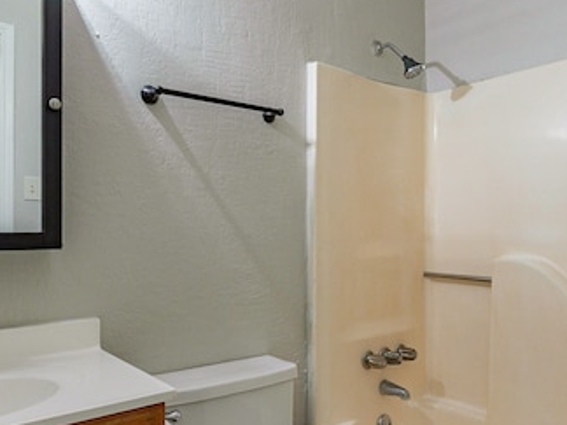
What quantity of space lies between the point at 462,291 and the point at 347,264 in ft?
1.85

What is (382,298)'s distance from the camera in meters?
2.14

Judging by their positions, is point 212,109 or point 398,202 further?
point 398,202

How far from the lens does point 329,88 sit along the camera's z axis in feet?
6.52

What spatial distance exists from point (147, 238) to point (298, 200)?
0.60 meters

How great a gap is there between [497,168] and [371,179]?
0.52 metres

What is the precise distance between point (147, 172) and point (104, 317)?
1.46 ft

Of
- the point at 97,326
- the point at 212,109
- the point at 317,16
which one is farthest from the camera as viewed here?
the point at 317,16

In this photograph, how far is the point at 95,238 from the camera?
1465 mm

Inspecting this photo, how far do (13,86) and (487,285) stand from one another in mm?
1816

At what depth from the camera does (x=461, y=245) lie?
2208mm

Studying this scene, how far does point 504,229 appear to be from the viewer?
2.07m

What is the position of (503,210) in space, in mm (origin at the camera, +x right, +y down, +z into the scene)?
(888, -2, 2082)

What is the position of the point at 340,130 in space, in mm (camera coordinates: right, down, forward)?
(220, -311, 2017)

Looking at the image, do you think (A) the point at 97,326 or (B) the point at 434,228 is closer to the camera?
(A) the point at 97,326

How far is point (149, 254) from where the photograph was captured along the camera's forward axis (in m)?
1.56

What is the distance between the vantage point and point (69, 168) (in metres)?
1.42

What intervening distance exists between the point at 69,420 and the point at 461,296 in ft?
5.59

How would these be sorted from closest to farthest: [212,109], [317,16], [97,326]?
[97,326]
[212,109]
[317,16]

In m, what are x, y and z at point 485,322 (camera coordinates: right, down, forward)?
(0.83, 0.46, 2.09)

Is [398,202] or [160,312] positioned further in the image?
[398,202]

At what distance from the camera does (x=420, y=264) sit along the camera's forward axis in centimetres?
231

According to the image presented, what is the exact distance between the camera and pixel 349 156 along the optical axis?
2.04 m
